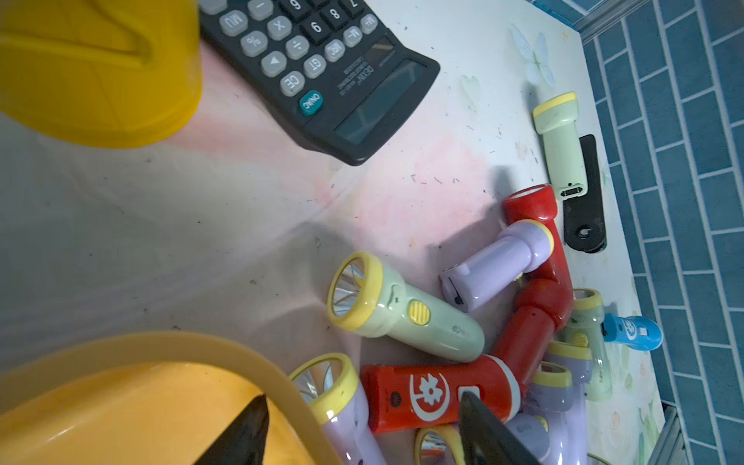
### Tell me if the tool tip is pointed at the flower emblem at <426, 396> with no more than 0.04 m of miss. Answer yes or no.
No

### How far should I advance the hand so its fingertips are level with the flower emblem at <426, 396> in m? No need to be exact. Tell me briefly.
0.05 m from the fingertips.

